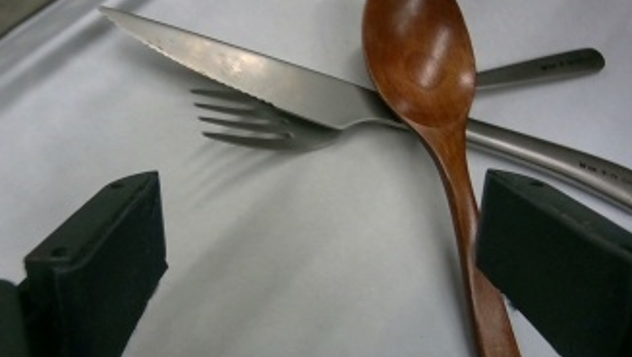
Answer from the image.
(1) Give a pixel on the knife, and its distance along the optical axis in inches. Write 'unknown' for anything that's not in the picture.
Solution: [248, 78], 5.9 in
